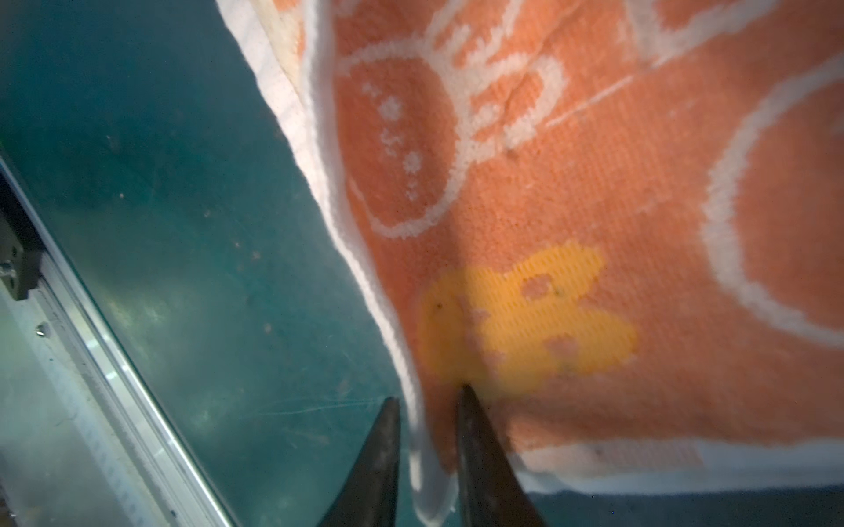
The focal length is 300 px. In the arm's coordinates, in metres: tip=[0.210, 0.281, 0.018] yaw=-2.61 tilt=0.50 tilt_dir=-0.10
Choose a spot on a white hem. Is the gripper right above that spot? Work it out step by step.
White hem: at (424, 456)
Spot straight below the gripper: (420, 414)
Error right in the picture ~ 0.004 m
Error up in the picture ~ -0.007 m
Picture right, in the arm's axes = (cos(yaw), sin(yaw)) = (cos(-2.61), sin(-2.61)) = (-0.862, -0.507)
Picture up, in the arm's axes = (-sin(yaw), cos(yaw)) = (0.507, -0.862)
Move = error right * picture right + error up * picture up = 0.004 * (-0.862, -0.507) + (-0.007) * (0.507, -0.862) = (-0.007, 0.004) m
Target = tip + move = (0.210, 0.281) + (-0.007, 0.004) = (0.203, 0.285) m
Distance to move = sqrt((-0.007)**2 + 0.004**2) = 0.008 m
Lined up (within 0.02 m)? 0.008 < 0.02, so yes
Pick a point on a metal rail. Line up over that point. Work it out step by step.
Metal rail: at (114, 365)
Spot straight below the gripper: (420, 414)
Error right in the picture ~ -0.235 m
Error up in the picture ~ -0.045 m, ignoring height (the point only appears above the landing spot because of the viewpoint)
Picture right, in the arm's axes = (cos(yaw), sin(yaw)) = (cos(-2.61), sin(-2.61)) = (-0.862, -0.507)
Picture up, in the arm's axes = (-sin(yaw), cos(yaw)) = (0.507, -0.862)
Move = error right * picture right + error up * picture up = -0.235 * (-0.862, -0.507) + (-0.045) * (0.507, -0.862) = (0.180, 0.158) m
Target = tip + move = (0.210, 0.281) + (0.180, 0.158) = (0.390, 0.439) m
Distance to move = sqrt(0.180**2 + 0.158**2) = 0.240 m
Lined up to begin with (within 0.02 m)? 0.240 >= 0.02, so no
